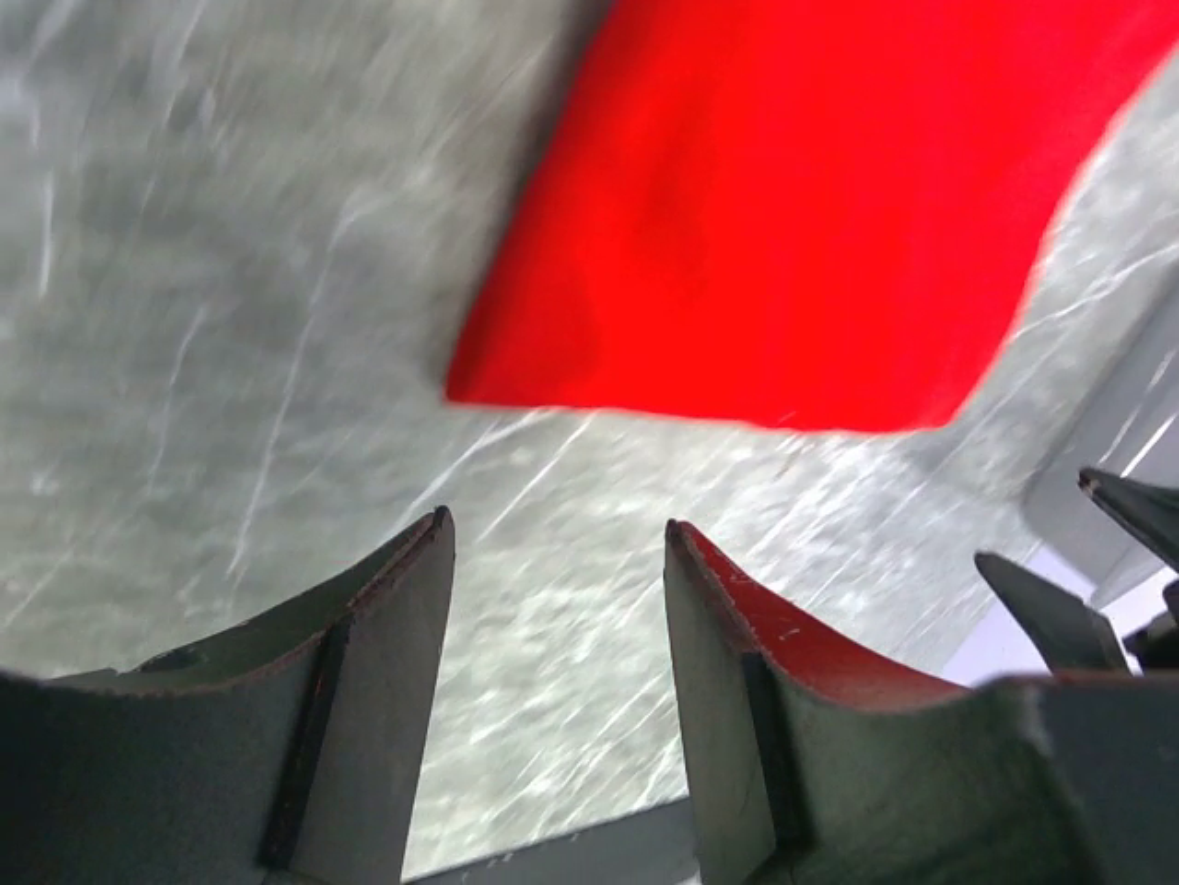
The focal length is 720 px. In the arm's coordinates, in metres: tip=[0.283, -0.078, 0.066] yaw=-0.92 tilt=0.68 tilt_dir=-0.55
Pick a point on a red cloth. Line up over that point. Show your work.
Red cloth: pixel (783, 216)
Going straight down, the gripper lands at: (431, 405)
Gap right in the picture ≈ 0.092 m
Gap up in the picture ≈ 0.039 m
Picture right, in the arm's axes = (cos(yaw), sin(yaw)) = (cos(-0.92), sin(-0.92)) = (0.606, -0.796)
Picture up, in the arm's axes = (-sin(yaw), cos(yaw)) = (0.796, 0.606)
Move = gap right × picture right + gap up × picture up = 0.092 × (0.606, -0.796) + 0.039 × (0.796, 0.606) = (0.087, -0.050) m
New position = tip + move = (0.283, -0.078) + (0.087, -0.050) = (0.370, -0.128) m
Length of the move = √(0.087² + (-0.050)²) = 0.100 m
Lined up before moving (within 0.02 m)? 0.100 ≥ 0.02, so no
